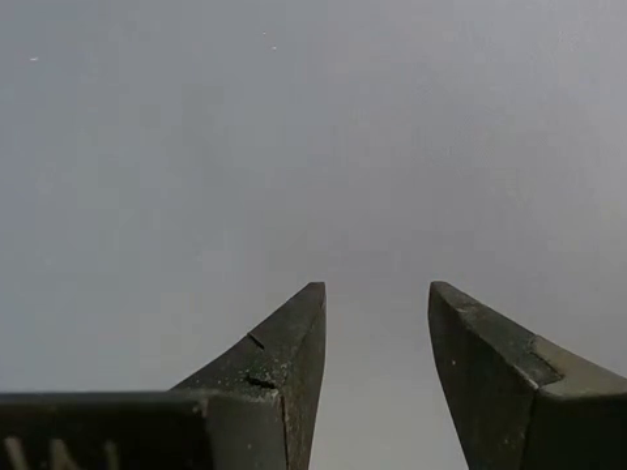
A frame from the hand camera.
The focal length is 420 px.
what is distance of the spot at pixel <98, 163> to the camera
Give it in metres. Reply in plain English. Along the camera's viewing axis, the spot at pixel <98, 163> is 0.209 meters out.
The spot at pixel <160, 264>: less than 0.083 meters from camera? (yes/no) No.
If I'm looking through this camera, how far away is the spot at pixel <367, 396> in metres? Reply in plain English. Seen from the camera, the spot at pixel <367, 396> lies at a depth of 0.186 meters.
So how far away from us is the spot at pixel <581, 342> in this picture in metres? Reply in plain English. Looking through the camera, the spot at pixel <581, 342> is about 0.171 meters away.
Along the camera's viewing axis, how much farther is the spot at pixel <342, 297> than the spot at pixel <310, 345> in metres? Reply in plain English. Depth-wise, the spot at pixel <342, 297> exceeds the spot at pixel <310, 345> by 0.111 meters.
